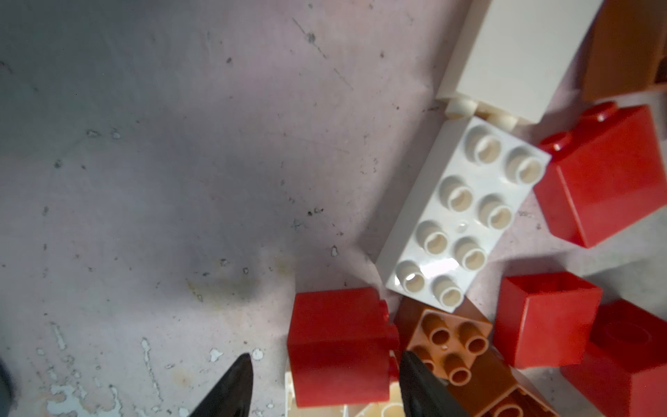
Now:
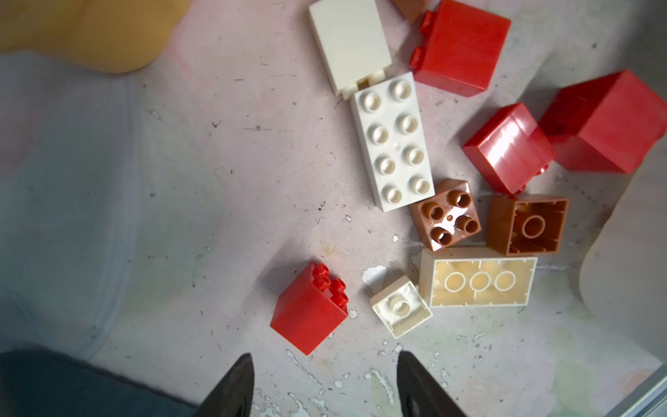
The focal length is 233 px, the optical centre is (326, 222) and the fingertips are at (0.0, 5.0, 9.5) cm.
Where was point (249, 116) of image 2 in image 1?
[312, 8]
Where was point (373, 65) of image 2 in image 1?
[515, 108]
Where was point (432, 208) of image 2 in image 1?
[439, 328]
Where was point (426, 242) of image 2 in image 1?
[400, 350]
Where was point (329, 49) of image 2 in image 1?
[483, 38]
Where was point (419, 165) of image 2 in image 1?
[468, 270]
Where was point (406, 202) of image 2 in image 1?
[420, 297]
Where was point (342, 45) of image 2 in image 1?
[503, 48]
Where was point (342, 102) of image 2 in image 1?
[437, 112]
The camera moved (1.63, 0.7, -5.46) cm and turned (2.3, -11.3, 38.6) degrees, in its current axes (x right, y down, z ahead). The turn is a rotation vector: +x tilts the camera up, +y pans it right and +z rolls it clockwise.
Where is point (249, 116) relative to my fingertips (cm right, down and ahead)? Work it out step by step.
Same point in image 1: (312, 8)
Lens distortion: small
With the camera's turn undone = (312, 8) rotated by (-2.3, 11.3, -38.6) degrees = (236, 70)
Parallax in y = 70 - 116 = -46 px
Pixels from centre = 70 - 222 = -152 px
Depth = (focal length × move down - pixels from centre × move ahead) / parallax = (233 × 0.7 - (-152) × (-5.46)) / (-46) = (163.1 - 829.92) / (-46) = -666.82 / (-46) = 14.5 cm
Right of the camera ≈ -4.7 cm
Down from the camera ≈ -6.2 cm
From the fingertips = (right, down, depth) - fingertips = (-4.7, -6.2, 14.5) - (0.0, 5.0, 9.5) = (-4.7, -11.2, 5.0) cm
Between the fingers? no
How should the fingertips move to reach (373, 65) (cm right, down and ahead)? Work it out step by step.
Same point in image 1: (515, 108)
Lens distortion: small
With the camera's turn undone = (515, 108) rotated by (-2.3, 11.3, -38.6) degrees = (460, -17)
Parallax in x = 460 - 373 = 87 px
Pixels from centre = 460 - 326 = 134 px
Depth = (focal length × move right - pixels from centre × move ahead) / parallax = (233 × 1.63 - 134 × (-5.46)) / 87 = (379.79 - (-731.64)) / 87 = 1111.43 / 87 = 12.8 cm
Right of the camera ≈ 2.6 cm
Down from the camera ≈ -8.1 cm
From the fingertips = (right, down, depth) - fingertips = (2.6, -8.1, 12.8) - (0.0, 5.0, 9.5) = (2.6, -13.1, 3.3) cm
Between the fingers? no
